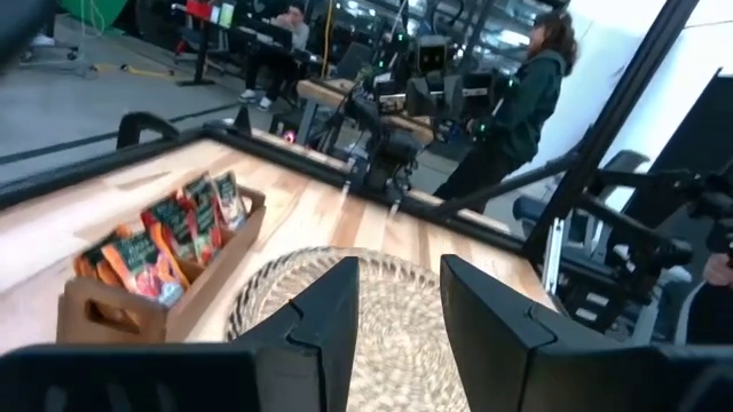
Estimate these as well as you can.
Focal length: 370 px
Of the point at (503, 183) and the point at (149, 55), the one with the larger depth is the point at (149, 55).
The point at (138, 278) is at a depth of 28.3 cm.
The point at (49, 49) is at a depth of 330.1 cm.
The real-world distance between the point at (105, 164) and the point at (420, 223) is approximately 53.0 cm.
